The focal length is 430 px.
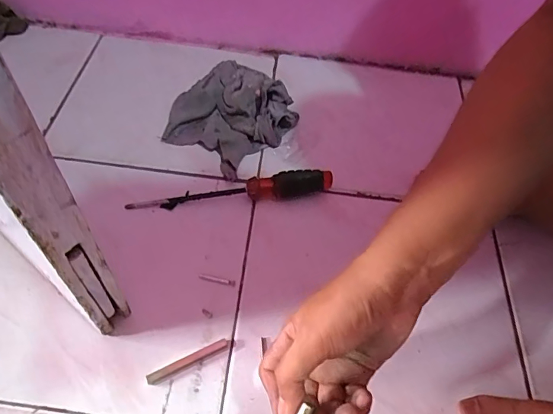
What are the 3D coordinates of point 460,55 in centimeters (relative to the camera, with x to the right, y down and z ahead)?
(29.4, -24.2, 71.4)

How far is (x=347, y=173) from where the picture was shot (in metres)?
0.58

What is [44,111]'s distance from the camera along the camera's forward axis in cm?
74.5

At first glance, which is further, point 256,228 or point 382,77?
point 382,77

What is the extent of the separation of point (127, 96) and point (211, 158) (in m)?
0.21

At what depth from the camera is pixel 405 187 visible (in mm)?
576

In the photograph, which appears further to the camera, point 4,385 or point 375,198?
point 375,198

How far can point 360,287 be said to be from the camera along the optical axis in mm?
301

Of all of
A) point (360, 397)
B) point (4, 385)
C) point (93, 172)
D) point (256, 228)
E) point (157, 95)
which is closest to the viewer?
point (360, 397)

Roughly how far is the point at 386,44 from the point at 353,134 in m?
0.19

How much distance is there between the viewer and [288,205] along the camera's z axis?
21.19 inches

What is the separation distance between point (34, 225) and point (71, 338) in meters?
0.20

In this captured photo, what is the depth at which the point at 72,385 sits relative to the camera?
0.40 meters

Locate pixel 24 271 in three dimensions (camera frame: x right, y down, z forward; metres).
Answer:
(-0.281, 0.072, 0.461)

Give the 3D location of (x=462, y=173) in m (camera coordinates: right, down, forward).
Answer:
(0.130, -0.023, 0.309)

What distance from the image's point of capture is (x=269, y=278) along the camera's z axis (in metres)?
0.48

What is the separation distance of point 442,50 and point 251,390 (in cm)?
59.6

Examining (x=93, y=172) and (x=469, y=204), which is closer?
(x=469, y=204)

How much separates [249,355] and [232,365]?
20 millimetres

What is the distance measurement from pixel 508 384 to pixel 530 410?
0.148 ft

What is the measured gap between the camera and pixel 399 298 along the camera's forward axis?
304 mm

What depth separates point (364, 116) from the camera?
658mm

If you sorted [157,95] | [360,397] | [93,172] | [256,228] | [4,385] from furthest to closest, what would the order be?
[157,95], [93,172], [256,228], [4,385], [360,397]
